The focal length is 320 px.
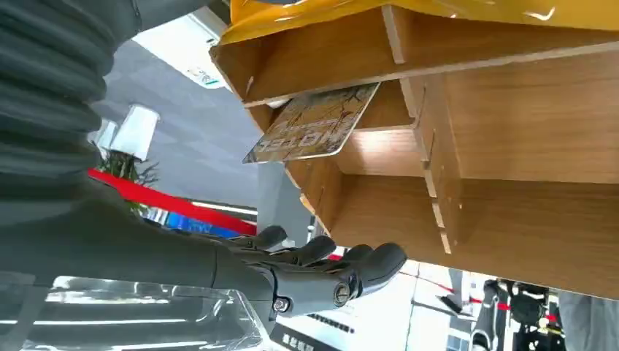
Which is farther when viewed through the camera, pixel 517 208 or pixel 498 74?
pixel 517 208

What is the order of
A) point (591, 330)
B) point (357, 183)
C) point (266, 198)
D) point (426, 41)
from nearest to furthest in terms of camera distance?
point (426, 41), point (357, 183), point (591, 330), point (266, 198)

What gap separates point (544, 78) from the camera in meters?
0.143

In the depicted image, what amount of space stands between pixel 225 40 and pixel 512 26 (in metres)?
0.125

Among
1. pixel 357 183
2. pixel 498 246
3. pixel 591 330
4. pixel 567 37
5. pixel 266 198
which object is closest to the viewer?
pixel 567 37

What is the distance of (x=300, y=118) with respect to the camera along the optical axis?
14.5cm

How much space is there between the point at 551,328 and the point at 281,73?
82.25 inches

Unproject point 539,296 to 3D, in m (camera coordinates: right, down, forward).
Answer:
(1.159, 0.601, 1.582)

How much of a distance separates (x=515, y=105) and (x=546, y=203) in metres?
0.067

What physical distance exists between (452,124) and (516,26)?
0.087 m

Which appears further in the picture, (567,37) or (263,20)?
(263,20)

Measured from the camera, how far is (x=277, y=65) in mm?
174

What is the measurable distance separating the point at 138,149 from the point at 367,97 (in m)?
3.143

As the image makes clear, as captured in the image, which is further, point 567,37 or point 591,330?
point 591,330

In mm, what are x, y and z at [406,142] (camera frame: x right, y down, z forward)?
(65, -24, 213)

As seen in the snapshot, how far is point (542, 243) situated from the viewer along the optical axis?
17.7 cm

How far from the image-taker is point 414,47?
4.71 inches

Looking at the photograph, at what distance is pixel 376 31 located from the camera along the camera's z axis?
0.138 meters

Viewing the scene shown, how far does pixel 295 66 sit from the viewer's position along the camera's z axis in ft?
0.536

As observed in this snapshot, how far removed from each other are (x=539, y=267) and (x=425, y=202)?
75 millimetres

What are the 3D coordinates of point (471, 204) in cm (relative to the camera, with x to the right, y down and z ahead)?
(10.6, 1.7, 20.7)

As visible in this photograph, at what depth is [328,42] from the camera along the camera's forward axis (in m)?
0.155

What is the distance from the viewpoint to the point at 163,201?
1.000m
